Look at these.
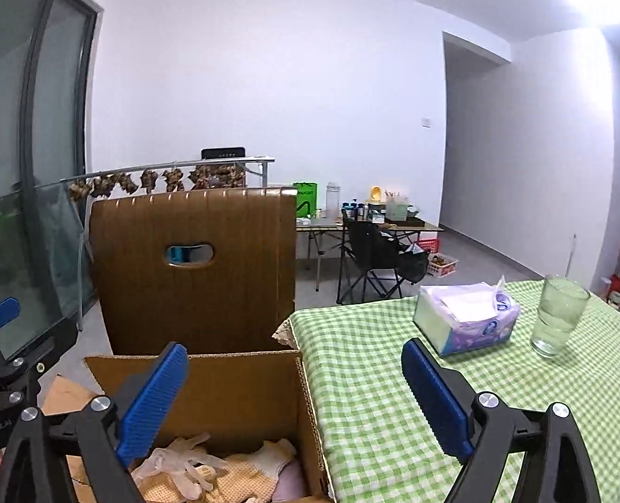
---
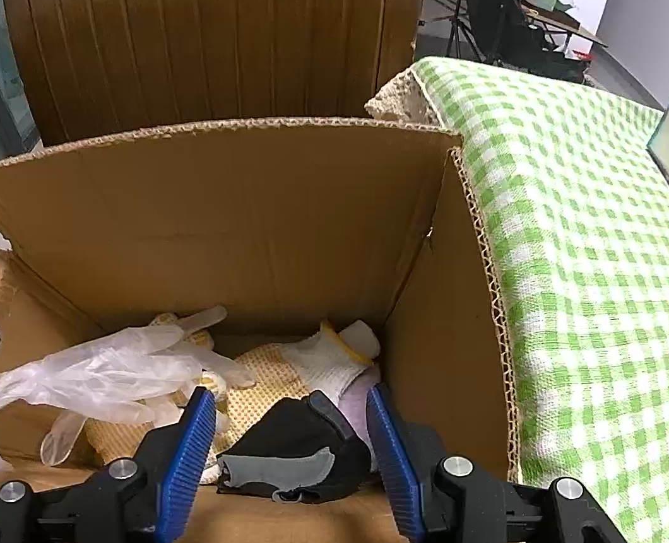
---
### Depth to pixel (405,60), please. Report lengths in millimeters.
307

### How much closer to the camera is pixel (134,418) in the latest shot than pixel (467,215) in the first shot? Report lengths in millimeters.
3316

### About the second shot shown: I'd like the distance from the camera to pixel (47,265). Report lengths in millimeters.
247

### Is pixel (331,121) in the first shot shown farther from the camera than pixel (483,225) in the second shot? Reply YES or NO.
YES

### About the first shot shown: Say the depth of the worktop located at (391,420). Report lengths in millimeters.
245

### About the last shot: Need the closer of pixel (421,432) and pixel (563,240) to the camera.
pixel (421,432)

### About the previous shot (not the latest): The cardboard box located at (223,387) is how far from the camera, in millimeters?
343

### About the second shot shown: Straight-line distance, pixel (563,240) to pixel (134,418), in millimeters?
291

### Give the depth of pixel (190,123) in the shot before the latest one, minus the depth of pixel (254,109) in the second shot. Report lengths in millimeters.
1678

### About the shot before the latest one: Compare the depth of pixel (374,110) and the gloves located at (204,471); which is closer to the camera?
gloves located at (204,471)

